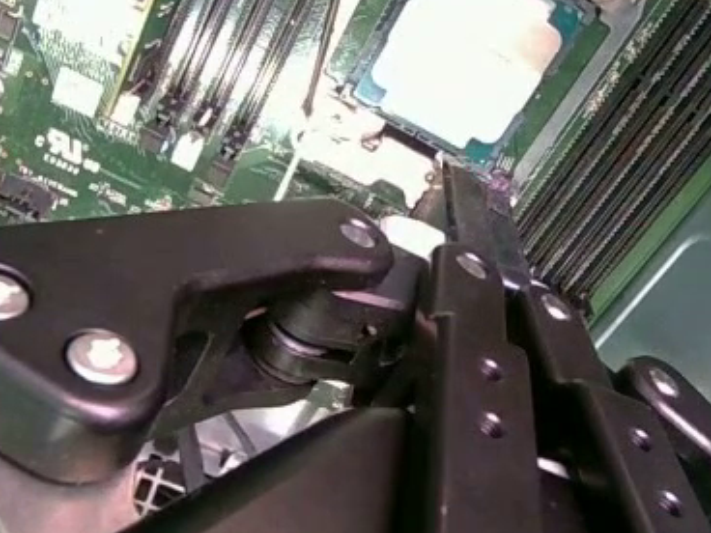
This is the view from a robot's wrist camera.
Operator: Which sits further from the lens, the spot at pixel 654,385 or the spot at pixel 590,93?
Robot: The spot at pixel 590,93.
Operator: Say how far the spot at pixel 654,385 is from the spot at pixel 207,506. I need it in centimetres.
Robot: 7.4 cm.
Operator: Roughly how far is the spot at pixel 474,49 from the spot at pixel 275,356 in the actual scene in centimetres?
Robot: 13.1 cm.
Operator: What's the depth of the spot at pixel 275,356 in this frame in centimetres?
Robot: 11.0 cm.
